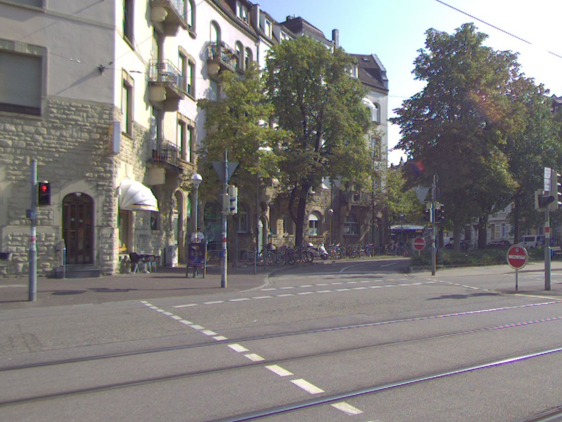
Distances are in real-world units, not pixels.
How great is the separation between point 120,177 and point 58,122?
9.29 ft

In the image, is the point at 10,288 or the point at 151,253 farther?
the point at 151,253

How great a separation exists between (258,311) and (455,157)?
20.3m

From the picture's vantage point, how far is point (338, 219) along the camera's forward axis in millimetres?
45866

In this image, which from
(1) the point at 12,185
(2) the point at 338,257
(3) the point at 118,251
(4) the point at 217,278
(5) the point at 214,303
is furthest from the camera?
(2) the point at 338,257

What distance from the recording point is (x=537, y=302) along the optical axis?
34.6 ft

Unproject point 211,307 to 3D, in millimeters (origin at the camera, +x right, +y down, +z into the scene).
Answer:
(-1386, 1915, 10662)

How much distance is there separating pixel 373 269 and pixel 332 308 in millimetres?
12632

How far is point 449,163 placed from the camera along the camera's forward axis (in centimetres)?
2734

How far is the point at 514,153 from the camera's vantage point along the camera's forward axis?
103ft

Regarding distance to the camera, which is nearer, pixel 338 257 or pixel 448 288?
pixel 448 288

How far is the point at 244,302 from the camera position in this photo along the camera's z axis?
1125 cm

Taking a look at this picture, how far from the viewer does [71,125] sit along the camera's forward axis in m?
18.5

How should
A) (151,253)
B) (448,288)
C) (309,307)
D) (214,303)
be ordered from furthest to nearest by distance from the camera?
1. (151,253)
2. (448,288)
3. (214,303)
4. (309,307)

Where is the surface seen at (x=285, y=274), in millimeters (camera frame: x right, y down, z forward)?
(237, 2414, 20193)

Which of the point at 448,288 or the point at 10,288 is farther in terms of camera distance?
the point at 10,288

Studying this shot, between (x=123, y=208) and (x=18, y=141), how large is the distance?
4677 millimetres

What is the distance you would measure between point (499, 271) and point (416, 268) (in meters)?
3.88

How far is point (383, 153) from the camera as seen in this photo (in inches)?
1974

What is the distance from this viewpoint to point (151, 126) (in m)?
24.6

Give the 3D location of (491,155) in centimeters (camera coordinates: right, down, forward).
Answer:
(1122, -284, 2579)

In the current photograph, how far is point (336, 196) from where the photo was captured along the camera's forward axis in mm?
45776

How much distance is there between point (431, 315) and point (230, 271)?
487 inches
